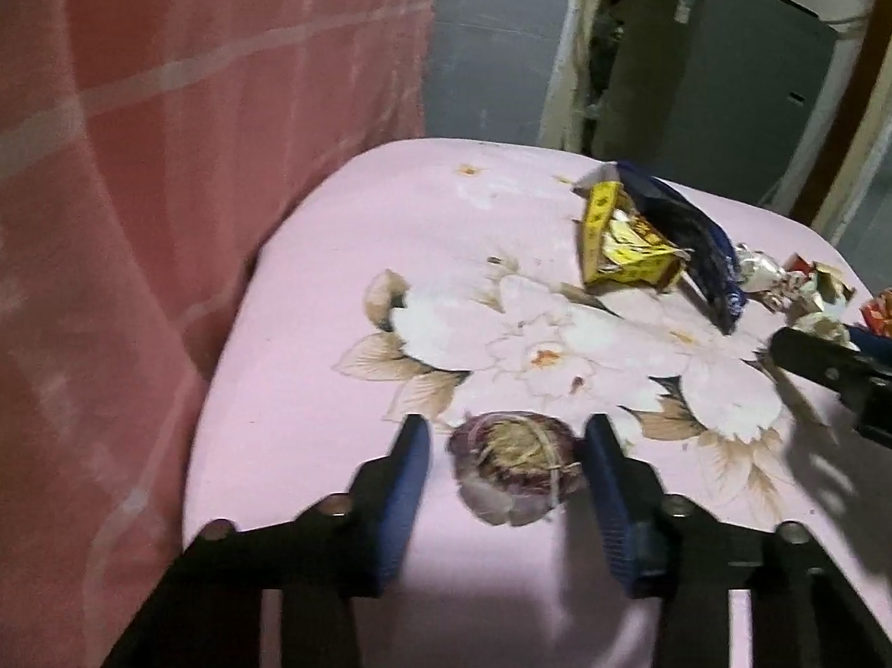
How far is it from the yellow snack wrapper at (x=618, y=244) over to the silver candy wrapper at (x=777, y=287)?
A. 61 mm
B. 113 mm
B.
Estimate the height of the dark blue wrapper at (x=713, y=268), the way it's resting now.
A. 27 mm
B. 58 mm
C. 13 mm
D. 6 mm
A.
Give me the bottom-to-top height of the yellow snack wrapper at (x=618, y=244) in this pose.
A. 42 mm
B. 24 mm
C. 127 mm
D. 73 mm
B.
